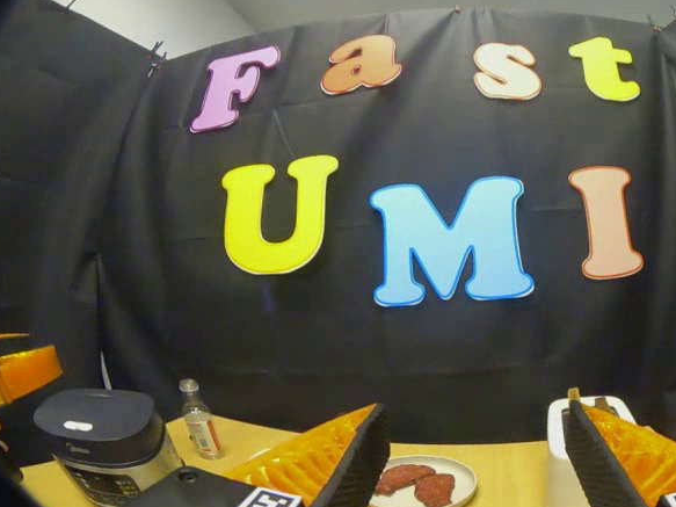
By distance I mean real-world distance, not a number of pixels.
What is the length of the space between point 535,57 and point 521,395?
1006mm

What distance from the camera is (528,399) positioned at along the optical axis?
2.206 feet

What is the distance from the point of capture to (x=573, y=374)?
0.649 metres

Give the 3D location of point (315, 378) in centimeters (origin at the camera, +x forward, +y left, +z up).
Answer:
(82.5, 6.9, -32.2)

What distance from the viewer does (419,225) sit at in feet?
2.600

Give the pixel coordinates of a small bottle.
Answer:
(200, 420)

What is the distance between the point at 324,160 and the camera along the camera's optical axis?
0.864 metres

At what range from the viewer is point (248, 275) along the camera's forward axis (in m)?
0.892

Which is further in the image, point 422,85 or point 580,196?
point 422,85

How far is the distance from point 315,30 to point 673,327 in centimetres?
135.7

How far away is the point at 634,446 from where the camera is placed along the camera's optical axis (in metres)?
0.073

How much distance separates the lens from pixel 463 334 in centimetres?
73.5

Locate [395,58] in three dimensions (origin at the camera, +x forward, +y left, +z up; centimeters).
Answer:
(87.7, -10.9, 59.6)

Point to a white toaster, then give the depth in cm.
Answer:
[565, 478], 30.2 cm

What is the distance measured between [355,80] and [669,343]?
109.3 centimetres

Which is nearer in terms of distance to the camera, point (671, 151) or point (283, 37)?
point (671, 151)

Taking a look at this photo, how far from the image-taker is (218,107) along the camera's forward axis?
982 mm

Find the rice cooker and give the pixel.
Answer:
(103, 443)

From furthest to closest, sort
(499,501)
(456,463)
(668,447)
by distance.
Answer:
(456,463) > (499,501) > (668,447)

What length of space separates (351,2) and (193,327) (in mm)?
2186
